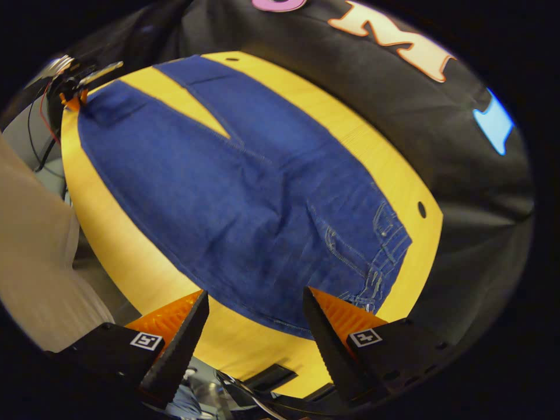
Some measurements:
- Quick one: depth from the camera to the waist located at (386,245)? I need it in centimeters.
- It's 32.9 cm away.
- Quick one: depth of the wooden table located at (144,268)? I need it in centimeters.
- It's 18.2 cm away.
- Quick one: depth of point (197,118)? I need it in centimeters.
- It's 30.3 cm away.
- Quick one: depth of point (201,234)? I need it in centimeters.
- It's 22.7 cm away.
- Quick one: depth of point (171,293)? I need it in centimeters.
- It's 18.4 cm away.
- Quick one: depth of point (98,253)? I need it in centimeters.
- It's 15.8 cm away.
